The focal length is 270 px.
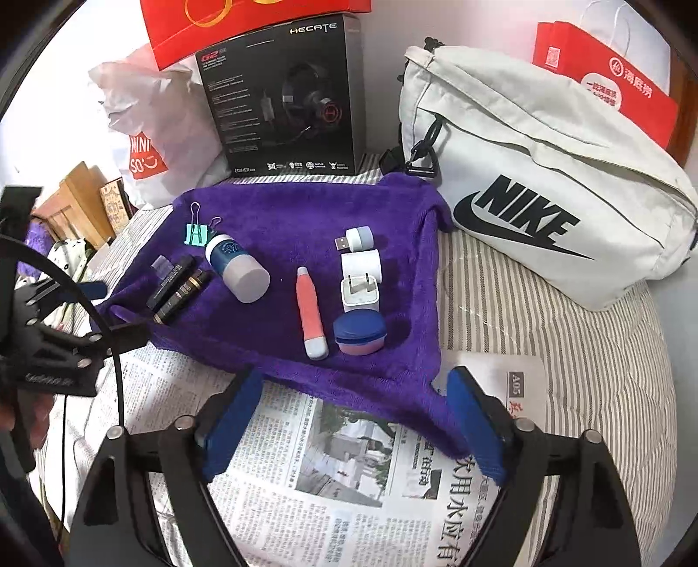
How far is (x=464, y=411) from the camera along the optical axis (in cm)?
8.7

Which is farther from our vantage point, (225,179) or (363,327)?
(225,179)

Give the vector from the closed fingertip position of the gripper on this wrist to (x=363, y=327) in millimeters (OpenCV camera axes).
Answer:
(4, -16, 45)

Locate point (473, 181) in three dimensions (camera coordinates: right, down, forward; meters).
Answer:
(0.107, -0.105, 0.210)

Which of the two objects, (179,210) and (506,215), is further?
(179,210)

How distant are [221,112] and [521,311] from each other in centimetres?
45.3

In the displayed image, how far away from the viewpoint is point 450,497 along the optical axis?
13.5cm

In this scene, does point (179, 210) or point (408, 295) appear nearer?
point (408, 295)

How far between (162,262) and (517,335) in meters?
0.374

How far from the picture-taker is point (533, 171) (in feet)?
0.562

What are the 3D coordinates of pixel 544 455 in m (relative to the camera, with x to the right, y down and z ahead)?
(0.052, 0.044, 0.050)

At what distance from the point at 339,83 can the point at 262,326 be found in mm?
285

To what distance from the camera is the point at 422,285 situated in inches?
7.86

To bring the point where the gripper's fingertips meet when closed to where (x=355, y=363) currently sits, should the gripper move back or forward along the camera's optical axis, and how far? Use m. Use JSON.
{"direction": "forward", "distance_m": 0.066}

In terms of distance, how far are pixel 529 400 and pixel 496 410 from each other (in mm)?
128

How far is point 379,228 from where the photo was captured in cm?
27.5

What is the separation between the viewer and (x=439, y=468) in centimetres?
14.9

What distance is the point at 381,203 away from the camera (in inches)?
10.74

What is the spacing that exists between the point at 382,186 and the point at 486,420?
0.254 m

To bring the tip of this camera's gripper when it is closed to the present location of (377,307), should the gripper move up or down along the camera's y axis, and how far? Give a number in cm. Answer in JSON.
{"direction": "up", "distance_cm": 2.8}

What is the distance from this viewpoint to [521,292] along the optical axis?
0.749 ft

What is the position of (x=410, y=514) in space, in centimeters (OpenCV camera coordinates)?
(3.7, 14.5, 13.2)

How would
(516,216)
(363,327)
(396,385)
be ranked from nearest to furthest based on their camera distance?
(396,385)
(363,327)
(516,216)

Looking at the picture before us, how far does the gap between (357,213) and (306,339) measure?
15.5cm

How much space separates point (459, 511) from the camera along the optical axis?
127 mm

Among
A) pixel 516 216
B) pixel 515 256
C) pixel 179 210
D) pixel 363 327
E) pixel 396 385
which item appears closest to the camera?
pixel 396 385

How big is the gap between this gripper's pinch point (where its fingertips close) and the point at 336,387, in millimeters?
34
